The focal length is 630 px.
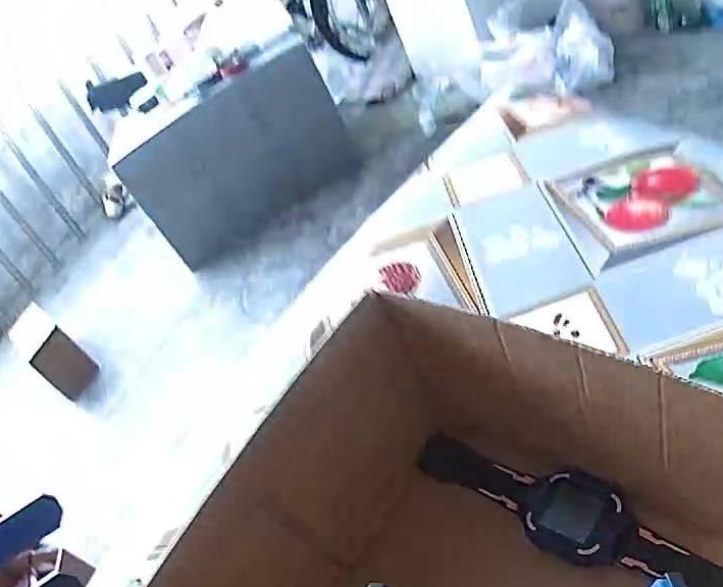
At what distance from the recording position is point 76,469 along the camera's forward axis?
1.397m

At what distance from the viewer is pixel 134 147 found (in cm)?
146.6

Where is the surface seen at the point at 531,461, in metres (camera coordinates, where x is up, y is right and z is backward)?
(-0.088, 0.089, -0.313)

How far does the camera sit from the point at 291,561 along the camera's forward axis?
291mm

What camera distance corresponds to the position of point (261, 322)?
1.400m

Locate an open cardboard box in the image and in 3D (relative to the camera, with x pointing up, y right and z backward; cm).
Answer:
(242, 542), at (-10.9, -5.8, -26.7)

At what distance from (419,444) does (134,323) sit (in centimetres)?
151.7

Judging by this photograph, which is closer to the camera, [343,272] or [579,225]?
[579,225]

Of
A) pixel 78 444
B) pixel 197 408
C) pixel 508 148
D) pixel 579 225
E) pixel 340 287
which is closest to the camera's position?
pixel 579 225

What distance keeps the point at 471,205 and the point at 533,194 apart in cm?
5.3

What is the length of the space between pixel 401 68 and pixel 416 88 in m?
0.110

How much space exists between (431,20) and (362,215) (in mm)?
712

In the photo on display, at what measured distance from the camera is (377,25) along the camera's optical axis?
84.29 inches

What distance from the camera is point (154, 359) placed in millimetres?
1526

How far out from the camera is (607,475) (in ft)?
0.900

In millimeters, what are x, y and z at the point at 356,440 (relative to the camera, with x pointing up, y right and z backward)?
(-74, -3, -312)

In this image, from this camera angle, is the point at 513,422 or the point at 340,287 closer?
the point at 513,422

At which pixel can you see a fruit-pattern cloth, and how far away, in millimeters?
[690,280], 366 millimeters

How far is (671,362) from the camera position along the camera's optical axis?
0.330 meters

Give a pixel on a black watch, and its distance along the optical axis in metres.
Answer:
(578, 528), 0.266 metres
